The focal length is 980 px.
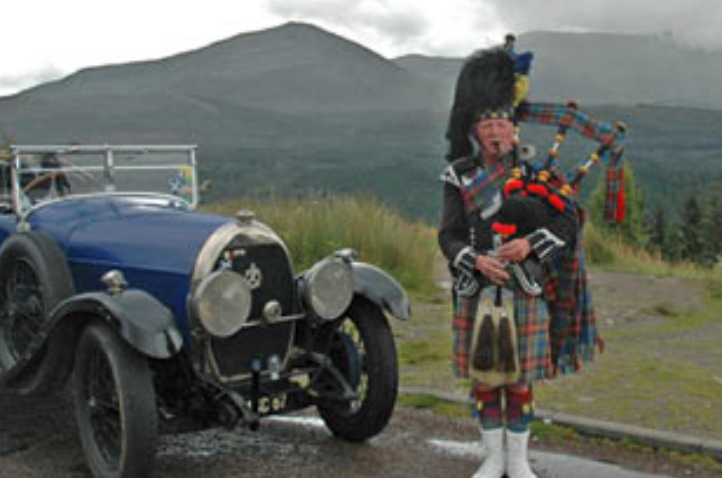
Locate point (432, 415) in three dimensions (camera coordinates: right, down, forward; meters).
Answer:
(0.46, 1.13, 6.36)

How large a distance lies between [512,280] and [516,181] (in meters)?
0.49

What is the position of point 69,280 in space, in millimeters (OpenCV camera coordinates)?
(-1614, 222, 5758)

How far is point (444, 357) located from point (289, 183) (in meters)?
7.28

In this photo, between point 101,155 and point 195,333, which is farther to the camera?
point 101,155

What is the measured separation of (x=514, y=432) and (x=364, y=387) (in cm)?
116

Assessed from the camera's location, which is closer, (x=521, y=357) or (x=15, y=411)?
(x=521, y=357)

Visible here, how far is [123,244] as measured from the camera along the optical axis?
578cm

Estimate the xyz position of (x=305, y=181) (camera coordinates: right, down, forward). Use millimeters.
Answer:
(-840, -903, 15553)

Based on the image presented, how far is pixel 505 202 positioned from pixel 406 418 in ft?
6.80

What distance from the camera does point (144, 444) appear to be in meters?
4.87

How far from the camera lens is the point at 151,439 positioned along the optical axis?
4.88 meters

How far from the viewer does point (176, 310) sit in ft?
17.5

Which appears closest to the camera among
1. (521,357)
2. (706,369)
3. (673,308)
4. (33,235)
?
(521,357)

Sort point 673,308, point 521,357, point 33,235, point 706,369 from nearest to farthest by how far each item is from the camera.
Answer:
point 521,357 → point 33,235 → point 706,369 → point 673,308

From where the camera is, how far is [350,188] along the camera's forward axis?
15.5 m

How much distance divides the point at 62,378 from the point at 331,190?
9.35 m

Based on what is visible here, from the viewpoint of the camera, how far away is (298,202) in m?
13.8

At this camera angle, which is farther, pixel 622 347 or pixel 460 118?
pixel 622 347

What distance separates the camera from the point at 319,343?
5.80 meters

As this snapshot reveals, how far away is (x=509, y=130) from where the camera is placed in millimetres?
4899

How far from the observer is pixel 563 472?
17.0ft

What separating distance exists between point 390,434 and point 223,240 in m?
1.62
